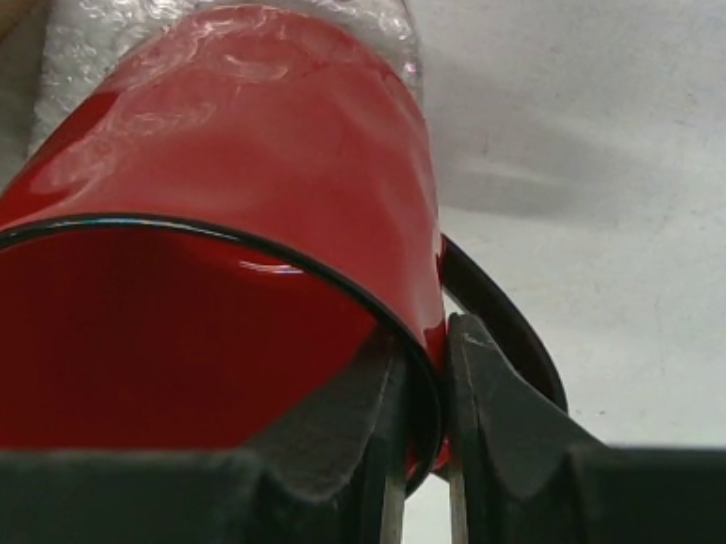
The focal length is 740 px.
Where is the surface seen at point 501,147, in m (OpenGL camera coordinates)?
(0.037, 0.033, -0.193)

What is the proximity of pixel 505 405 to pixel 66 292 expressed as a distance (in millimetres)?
106

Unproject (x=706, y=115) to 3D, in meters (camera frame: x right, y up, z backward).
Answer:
(0.089, 0.040, -0.181)

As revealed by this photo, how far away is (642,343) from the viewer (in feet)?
0.782

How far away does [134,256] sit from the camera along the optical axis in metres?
0.188

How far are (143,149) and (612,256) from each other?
14.7 centimetres

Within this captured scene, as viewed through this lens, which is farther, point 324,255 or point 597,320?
point 597,320

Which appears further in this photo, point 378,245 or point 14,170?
point 14,170

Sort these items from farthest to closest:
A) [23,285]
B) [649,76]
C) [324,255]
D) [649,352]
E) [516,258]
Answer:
1. [649,352]
2. [516,258]
3. [649,76]
4. [23,285]
5. [324,255]

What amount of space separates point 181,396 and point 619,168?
0.125 meters

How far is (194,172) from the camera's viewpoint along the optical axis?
4.33 inches

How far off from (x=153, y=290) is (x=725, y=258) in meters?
0.161

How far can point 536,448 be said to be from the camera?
0.078 meters

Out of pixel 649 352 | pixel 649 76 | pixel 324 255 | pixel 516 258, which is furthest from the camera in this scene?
pixel 649 352

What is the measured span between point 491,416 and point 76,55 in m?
0.146

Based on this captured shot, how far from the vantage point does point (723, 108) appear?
179 millimetres

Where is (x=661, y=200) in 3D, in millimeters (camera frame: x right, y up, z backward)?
(84, 20, -200)

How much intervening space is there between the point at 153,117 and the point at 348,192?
1.33 inches

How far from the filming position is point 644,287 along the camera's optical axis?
0.728 feet

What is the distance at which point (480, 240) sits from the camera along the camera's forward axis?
0.704ft

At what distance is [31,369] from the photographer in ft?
0.497

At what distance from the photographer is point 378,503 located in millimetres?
73
